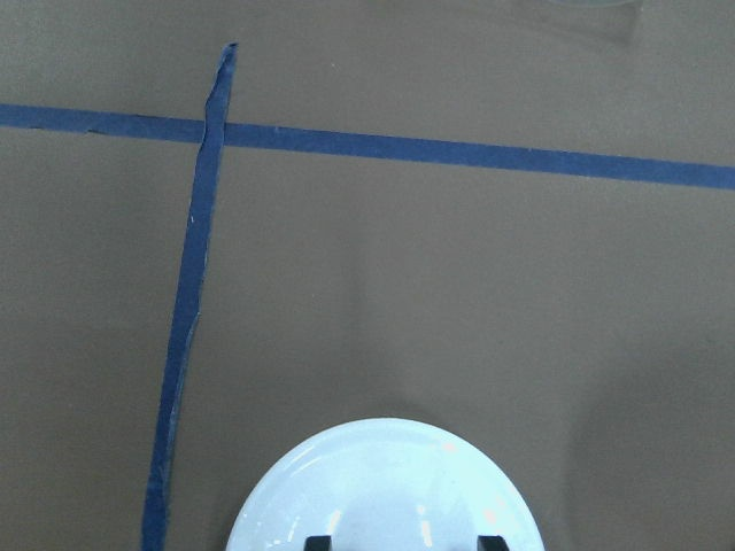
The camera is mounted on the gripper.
So how far away from us is the lid at pixel (385, 482) in this picture?
19.4 centimeters
Distance of the point at (427, 272) from the lens?
21.2 centimeters
What's the camera's distance to the point at (358, 47)?
22.9 centimeters
Range to the point at (59, 450)?
20.3 centimeters
Tell me the distance from the viewpoint to the point at (393, 138).
22.2 centimeters
